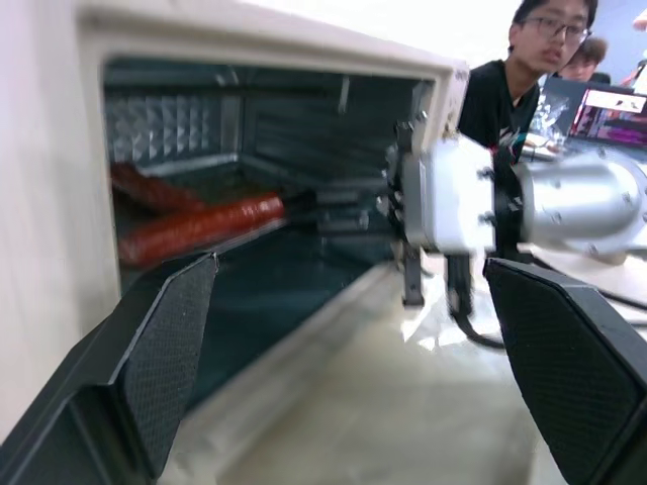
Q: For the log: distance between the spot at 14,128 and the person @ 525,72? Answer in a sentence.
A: The real-world distance between the spot at 14,128 and the person @ 525,72 is approximately 113.9 centimetres.
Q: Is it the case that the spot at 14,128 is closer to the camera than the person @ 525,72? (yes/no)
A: Yes
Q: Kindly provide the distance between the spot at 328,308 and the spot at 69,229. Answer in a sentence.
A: The spot at 328,308 and the spot at 69,229 are 22.6 centimetres apart.
